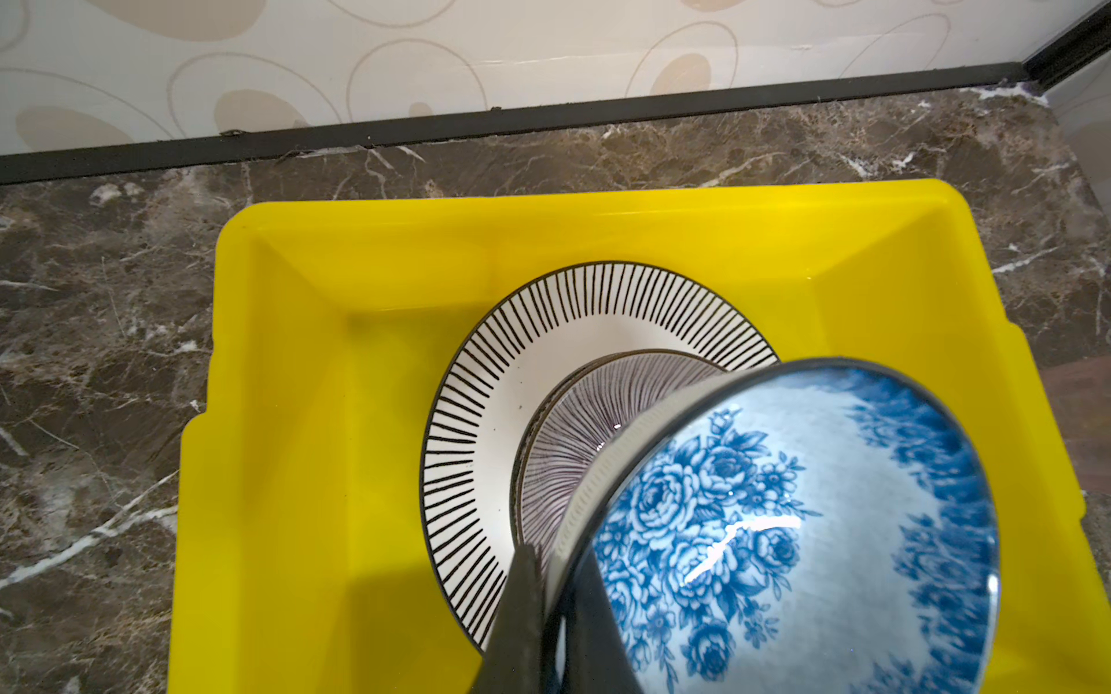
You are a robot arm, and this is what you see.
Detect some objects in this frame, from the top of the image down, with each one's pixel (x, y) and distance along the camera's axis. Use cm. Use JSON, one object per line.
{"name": "white black-striped plate", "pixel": [560, 322], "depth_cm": 22.2}
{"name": "yellow plastic bin", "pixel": [303, 564], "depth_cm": 17.2}

